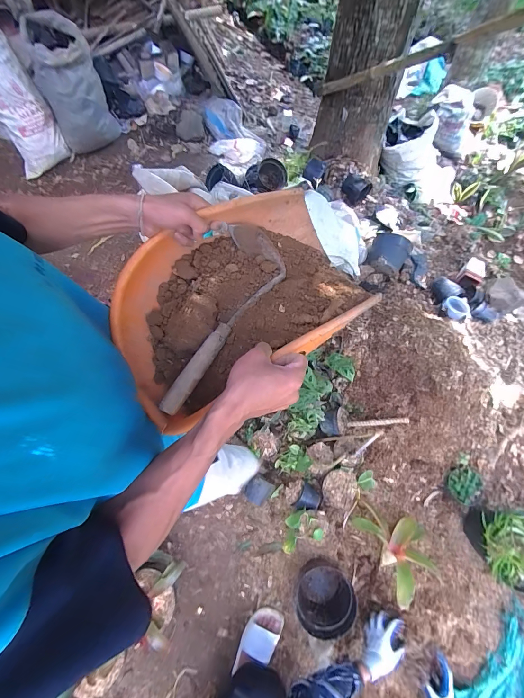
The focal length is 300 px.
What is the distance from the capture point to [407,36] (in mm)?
1505

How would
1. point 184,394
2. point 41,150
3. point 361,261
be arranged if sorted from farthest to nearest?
point 41,150 → point 361,261 → point 184,394

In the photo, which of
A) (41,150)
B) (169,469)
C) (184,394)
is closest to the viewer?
(169,469)

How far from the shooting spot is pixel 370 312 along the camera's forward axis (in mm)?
1510

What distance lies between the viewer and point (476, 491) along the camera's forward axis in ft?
4.055

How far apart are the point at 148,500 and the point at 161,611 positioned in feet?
3.394

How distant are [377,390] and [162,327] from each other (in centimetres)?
104.6

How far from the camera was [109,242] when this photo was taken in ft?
6.075

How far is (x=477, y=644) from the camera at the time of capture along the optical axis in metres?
1.010

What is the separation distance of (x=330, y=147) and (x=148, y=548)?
7.897ft

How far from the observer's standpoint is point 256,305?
0.500 m

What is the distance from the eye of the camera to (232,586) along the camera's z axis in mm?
1220

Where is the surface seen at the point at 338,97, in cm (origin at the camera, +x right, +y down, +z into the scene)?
(45.4, -148.4, 177.3)

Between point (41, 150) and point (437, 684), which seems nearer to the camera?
point (437, 684)

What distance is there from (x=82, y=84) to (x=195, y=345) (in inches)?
99.59

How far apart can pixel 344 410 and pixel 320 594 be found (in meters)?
0.730

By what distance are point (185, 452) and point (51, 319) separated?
197 millimetres

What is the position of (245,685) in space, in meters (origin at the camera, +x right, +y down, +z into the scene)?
(-0.048, 0.963, 0.859)

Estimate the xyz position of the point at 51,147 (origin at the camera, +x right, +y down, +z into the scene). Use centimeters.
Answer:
(-147.1, -140.5, 210.2)

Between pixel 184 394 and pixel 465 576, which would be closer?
pixel 184 394

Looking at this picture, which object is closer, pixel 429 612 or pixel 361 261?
pixel 429 612

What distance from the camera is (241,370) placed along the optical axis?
372 mm

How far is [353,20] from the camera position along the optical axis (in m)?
1.501
